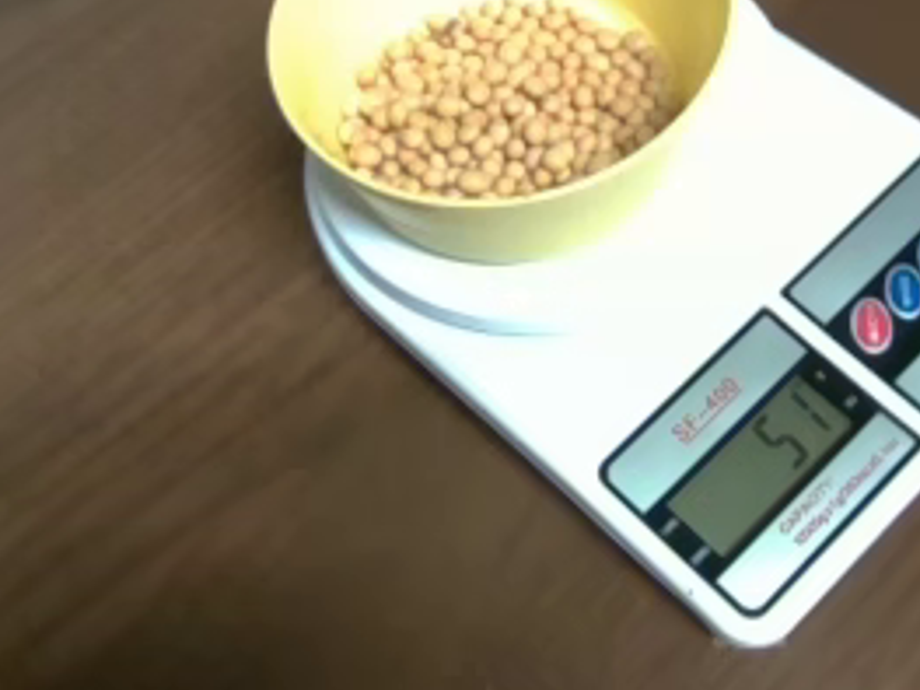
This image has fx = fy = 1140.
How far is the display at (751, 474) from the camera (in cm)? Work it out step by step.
Actual size ≈ 5.1 cm
Endpoints: (695, 530), (827, 399)
Size in pixels = √((827 - 695)² + (530 - 399)²) = 186 px
Depth = focal length · actual size / size in pixels = 1140 · 5.1 / 186 = 31.3 cm
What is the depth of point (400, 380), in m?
0.337
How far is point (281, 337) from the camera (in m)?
0.348
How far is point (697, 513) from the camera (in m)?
0.289
